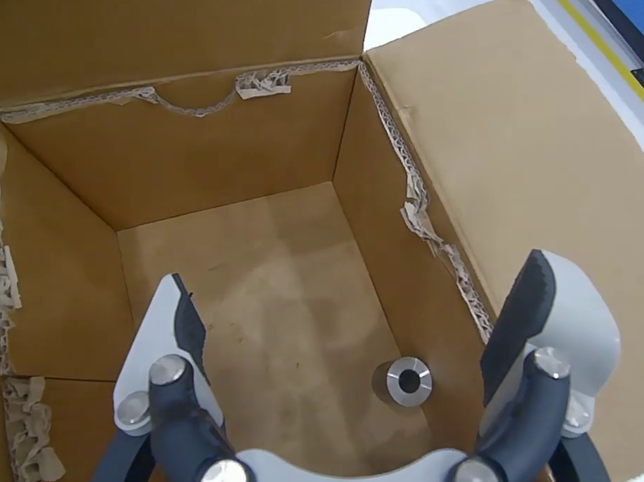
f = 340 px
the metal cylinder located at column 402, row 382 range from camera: 29.2 cm
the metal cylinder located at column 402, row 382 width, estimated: 3.9 cm
